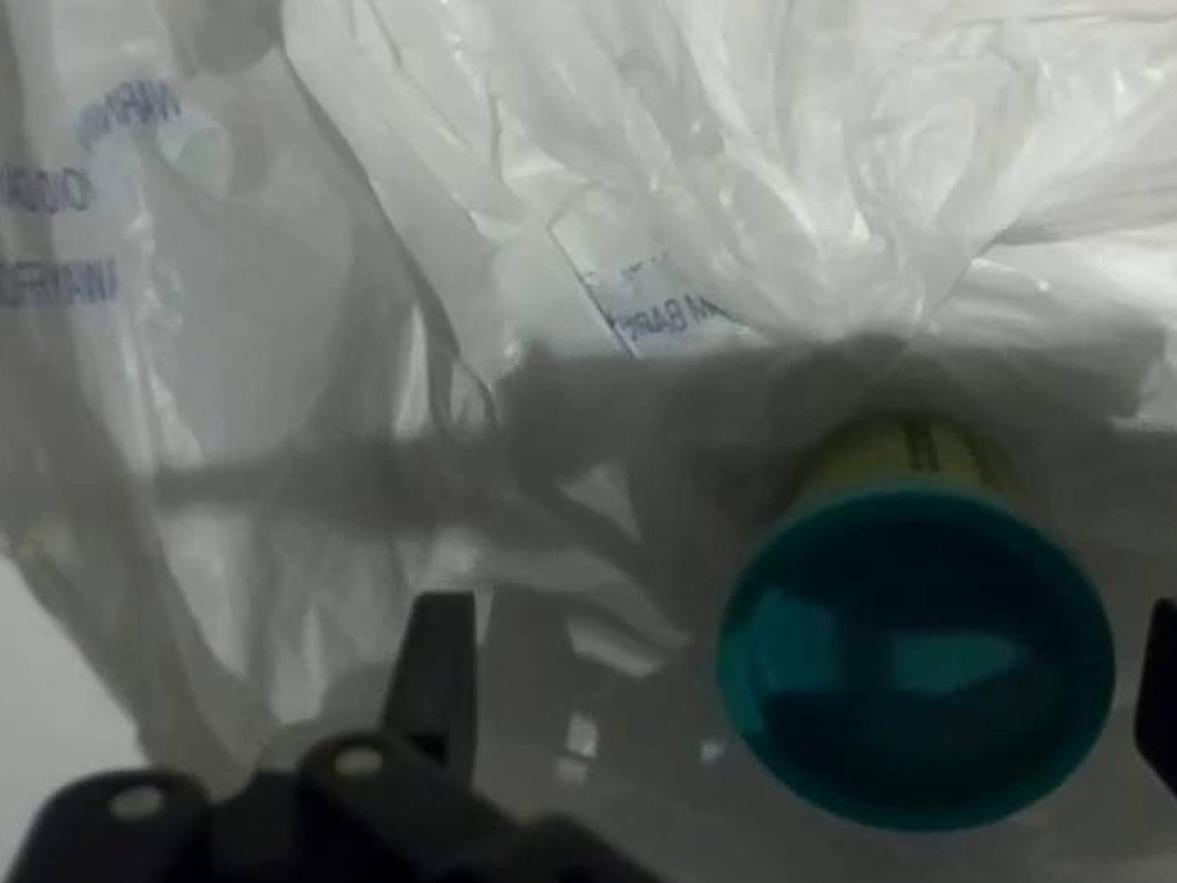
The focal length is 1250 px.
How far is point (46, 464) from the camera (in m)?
0.148
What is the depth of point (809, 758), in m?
0.177
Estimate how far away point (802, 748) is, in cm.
17.7
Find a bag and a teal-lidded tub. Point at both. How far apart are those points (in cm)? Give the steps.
Bag: at (675, 172), depth: about 19.9 cm
Teal-lidded tub: at (917, 654), depth: about 17.0 cm
Offset across the image: about 7.9 cm
Depth offset = 19.9 - 17.0 = 2.9 cm
Straight-line distance = sqrt(offset across the image^2 + depth offset^2) = sqrt(7.9^2 + 2.9^2) = 8.4 cm
